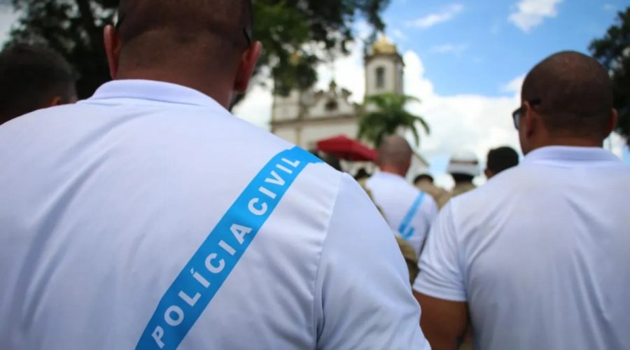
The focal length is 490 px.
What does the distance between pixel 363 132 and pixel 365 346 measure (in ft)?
110

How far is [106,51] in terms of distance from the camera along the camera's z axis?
50.4 inches

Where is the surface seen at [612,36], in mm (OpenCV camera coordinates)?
(14100, -6593, 23406)

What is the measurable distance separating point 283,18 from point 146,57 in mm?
10482

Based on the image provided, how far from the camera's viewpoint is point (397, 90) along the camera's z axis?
146 feet

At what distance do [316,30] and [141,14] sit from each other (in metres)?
14.6

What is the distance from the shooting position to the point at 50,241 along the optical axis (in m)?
0.90

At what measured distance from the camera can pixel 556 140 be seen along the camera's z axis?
70.6 inches

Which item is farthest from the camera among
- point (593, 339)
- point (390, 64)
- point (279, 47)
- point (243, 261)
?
point (390, 64)

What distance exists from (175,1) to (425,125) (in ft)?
112

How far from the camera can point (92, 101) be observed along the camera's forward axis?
1.07 meters

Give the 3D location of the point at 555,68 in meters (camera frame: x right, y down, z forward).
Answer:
(0.88, -0.39, 1.80)

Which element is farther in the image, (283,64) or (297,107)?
(297,107)

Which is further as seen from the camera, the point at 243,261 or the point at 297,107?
the point at 297,107

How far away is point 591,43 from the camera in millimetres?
24359

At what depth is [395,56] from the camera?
45094 millimetres

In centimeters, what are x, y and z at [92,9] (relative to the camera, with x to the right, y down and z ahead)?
(-477, -356, 1059)

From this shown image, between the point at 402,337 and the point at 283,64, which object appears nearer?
the point at 402,337

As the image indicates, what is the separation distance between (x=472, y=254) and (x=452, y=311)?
23 centimetres

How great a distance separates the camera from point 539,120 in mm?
1846

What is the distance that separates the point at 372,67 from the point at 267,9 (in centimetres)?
3632

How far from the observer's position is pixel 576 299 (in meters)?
1.57

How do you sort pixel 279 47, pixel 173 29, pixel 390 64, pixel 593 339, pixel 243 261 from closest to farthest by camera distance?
pixel 243 261 → pixel 173 29 → pixel 593 339 → pixel 279 47 → pixel 390 64
